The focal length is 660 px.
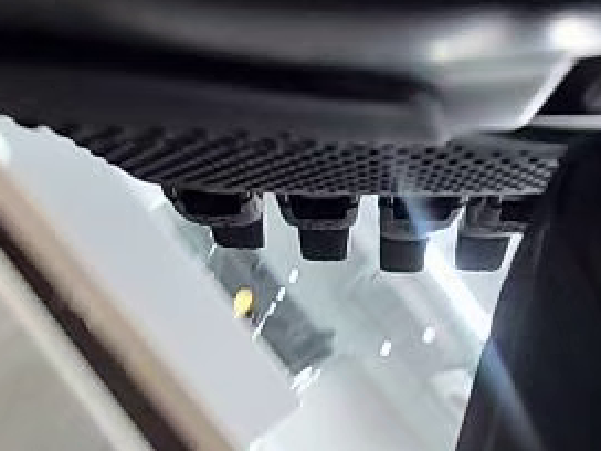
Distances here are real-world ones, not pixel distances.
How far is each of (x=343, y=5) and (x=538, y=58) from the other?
14mm

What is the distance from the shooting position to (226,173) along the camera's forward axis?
8.2cm

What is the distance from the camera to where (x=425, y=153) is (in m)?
0.068

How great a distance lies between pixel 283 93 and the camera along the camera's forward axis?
2.16 inches

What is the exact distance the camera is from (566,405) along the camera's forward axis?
4.9 cm

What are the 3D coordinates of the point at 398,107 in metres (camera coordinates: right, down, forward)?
(0.008, -0.009, 0.054)

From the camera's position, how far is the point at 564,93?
5.4 cm

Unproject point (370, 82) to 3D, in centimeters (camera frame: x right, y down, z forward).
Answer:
(0.5, -1.1, 5.3)

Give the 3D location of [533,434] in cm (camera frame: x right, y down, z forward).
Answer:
(1.9, 1.7, 5.1)

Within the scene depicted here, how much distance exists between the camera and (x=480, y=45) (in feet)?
0.157

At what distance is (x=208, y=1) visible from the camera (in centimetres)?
4.9

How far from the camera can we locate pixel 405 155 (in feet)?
0.228

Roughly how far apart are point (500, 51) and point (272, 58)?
0.054ft

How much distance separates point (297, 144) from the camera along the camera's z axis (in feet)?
0.225
